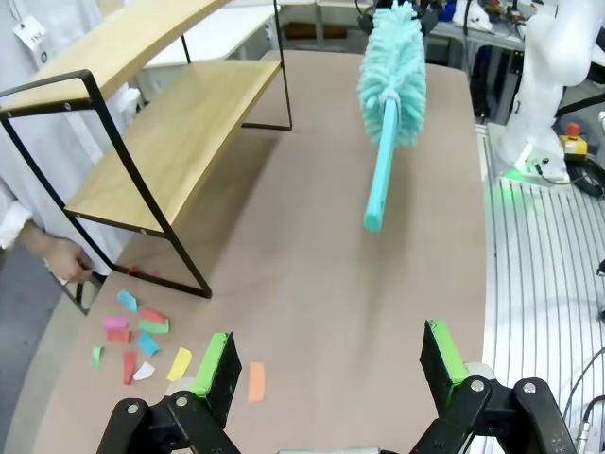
**What's the distance from my viewpoint to the point at (228, 64)? Reply in plain English.**
I'd say 584 mm.

**Farther one, the point at (21, 311) or the point at (444, 103)? Reply in plain English.**
The point at (21, 311) is more distant.

**closer to camera: the point at (134, 425) or the point at (560, 395)? Reply in plain English.**
Closer: the point at (134, 425)

**depth of the point at (123, 306)
Reply in plain English.**
Estimated at 483 mm.

**From the camera, how far is the point at (188, 110)? Reply in plain English.**
Looks like 499 mm.

